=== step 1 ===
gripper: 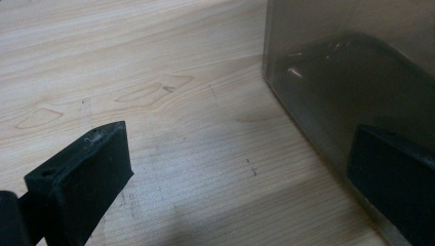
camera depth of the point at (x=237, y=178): 13.7 centimeters
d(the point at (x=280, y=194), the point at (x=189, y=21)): 18.2 centimeters
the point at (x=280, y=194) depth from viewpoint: 13.1 centimeters
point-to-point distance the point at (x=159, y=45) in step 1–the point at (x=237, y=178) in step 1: 13.9 centimeters
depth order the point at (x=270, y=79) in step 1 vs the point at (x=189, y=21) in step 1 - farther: the point at (x=189, y=21) in step 1
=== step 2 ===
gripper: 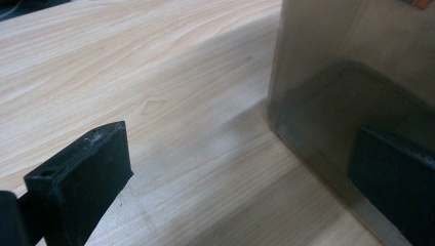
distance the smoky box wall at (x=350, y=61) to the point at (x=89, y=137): 9.7 centimeters
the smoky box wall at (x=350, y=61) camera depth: 8.5 centimeters
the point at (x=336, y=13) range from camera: 8.0 centimeters
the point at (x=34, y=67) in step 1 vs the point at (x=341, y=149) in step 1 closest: the point at (x=341, y=149) in step 1
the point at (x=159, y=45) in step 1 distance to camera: 20.2 centimeters
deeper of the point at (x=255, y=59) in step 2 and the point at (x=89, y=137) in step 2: the point at (x=255, y=59) in step 2
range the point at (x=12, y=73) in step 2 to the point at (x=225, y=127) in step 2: 19.9 centimeters
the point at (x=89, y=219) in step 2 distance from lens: 6.4 centimeters
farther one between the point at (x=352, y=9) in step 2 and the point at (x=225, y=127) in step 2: the point at (x=225, y=127) in step 2
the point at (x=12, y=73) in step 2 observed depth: 19.9 centimeters
